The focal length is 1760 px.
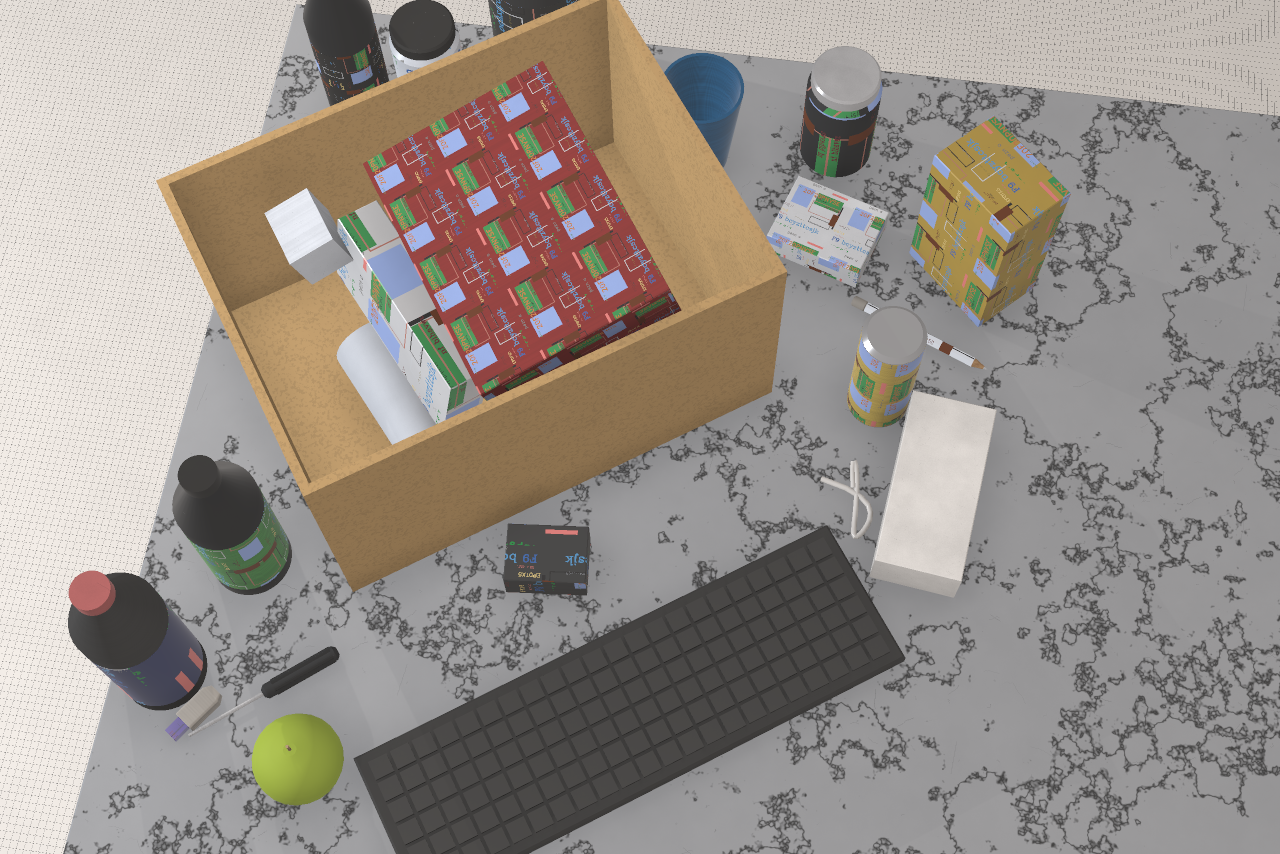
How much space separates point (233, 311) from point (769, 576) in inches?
21.17

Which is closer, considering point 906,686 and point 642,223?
point 906,686

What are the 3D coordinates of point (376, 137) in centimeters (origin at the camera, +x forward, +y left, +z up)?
(145.8, 21.9, 24.0)

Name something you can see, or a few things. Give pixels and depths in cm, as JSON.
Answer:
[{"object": "bottle", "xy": [231, 525], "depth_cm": 134.9}, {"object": "keyboard", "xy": [632, 707], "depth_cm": 141.6}]

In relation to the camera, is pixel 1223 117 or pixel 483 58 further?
pixel 1223 117

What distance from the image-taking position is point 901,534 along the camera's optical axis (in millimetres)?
1440

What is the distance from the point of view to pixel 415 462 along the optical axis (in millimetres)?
1314

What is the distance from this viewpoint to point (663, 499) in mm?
1503

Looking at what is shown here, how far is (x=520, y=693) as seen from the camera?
142.2 cm

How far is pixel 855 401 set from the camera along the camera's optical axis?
150.2cm

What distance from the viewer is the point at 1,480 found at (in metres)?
2.176

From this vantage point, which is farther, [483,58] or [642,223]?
[642,223]

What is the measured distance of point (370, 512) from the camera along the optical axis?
135.2cm

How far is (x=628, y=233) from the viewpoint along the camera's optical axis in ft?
4.350

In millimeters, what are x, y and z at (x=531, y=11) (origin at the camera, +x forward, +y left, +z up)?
(1524, 94, 360)

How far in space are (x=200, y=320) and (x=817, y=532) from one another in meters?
1.086

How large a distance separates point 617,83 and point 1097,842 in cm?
74.9

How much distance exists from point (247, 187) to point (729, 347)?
1.357 feet
